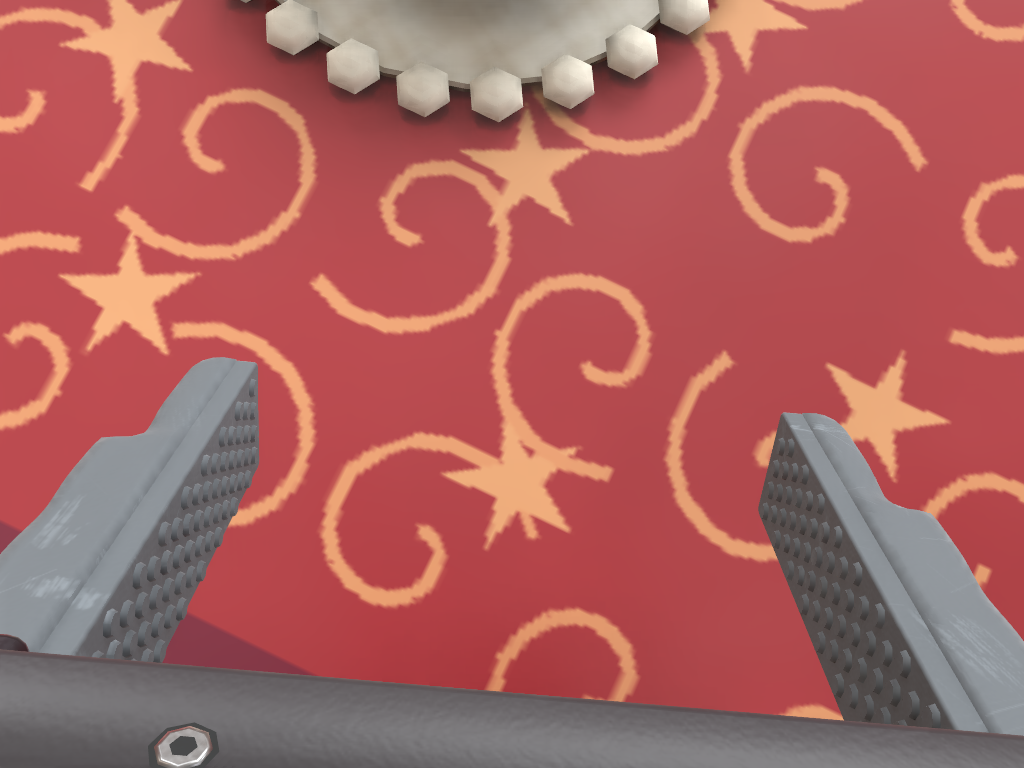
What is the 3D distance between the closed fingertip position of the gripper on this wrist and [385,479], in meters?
0.091

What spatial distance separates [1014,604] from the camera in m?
0.249

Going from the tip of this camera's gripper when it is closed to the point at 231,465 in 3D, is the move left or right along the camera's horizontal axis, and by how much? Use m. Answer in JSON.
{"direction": "left", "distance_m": 0.043}

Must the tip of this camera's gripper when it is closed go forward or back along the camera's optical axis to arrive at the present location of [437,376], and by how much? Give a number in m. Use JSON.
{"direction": "forward", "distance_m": 0.088}

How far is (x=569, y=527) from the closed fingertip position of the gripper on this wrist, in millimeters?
89

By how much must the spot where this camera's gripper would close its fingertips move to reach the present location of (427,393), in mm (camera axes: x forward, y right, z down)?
(87, -23, -7)

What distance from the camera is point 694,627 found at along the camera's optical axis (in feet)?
0.803

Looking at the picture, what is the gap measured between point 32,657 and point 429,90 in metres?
0.207

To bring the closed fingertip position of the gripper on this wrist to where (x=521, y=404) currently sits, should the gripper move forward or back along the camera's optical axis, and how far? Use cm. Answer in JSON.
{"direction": "forward", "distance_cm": 8.7}

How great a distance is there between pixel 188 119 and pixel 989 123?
221mm

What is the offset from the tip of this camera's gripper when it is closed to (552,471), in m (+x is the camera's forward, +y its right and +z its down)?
(0.085, 0.010, 0.014)

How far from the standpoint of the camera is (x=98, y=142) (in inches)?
10.08

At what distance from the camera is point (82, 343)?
248 millimetres

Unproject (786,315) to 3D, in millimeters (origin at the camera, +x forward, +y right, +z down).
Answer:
(258, 74, -18)

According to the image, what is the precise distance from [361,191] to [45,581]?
0.567ft

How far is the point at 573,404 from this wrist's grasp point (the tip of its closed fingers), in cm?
9.0

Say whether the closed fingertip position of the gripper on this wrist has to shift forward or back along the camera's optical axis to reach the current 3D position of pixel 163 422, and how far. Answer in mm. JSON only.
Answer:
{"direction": "back", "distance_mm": 28}

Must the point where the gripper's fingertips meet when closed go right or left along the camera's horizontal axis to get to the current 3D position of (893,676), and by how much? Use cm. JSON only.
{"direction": "right", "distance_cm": 4.3}

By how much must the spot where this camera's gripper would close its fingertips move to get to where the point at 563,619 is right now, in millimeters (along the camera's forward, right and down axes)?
(80, 12, 51)

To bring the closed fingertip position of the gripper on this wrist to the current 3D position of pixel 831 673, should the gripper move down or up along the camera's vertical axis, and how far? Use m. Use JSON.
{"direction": "down", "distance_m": 0.030}
